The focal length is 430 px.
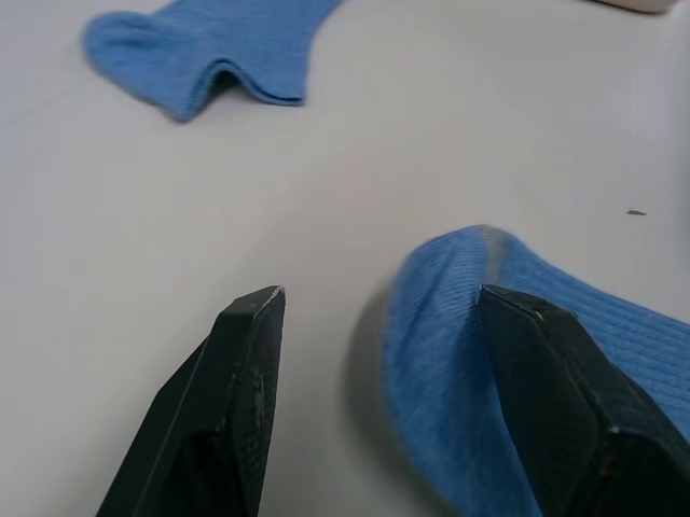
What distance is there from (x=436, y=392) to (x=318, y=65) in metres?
0.169

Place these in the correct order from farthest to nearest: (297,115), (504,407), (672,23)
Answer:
(672,23) > (297,115) > (504,407)

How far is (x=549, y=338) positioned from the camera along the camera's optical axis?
69 millimetres

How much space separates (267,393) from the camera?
0.077 meters

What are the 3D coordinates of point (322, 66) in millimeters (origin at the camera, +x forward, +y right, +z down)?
(203, -9, -92)

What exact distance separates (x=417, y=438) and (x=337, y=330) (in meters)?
0.037

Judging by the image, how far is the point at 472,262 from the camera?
10.9cm

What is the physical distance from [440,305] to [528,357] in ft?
0.093

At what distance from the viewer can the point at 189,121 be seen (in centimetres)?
17.0

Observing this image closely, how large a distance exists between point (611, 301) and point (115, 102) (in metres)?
0.192

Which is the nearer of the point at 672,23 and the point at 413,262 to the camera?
the point at 413,262

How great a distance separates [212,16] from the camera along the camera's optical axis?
213 mm

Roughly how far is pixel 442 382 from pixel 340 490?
1.22 inches

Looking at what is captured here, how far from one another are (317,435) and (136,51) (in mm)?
184

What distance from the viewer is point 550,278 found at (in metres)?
0.116

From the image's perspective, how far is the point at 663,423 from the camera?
56 millimetres

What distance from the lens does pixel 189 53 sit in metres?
0.188

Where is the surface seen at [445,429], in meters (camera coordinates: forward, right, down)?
(0.086, 0.021, 0.034)

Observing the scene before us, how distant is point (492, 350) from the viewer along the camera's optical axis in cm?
9.0

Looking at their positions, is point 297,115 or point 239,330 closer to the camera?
point 239,330

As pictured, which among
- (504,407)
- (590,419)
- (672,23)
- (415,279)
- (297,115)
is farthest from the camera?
(672,23)

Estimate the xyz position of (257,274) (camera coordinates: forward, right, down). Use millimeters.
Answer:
(125, -25, 5)

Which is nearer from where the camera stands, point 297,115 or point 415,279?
point 415,279
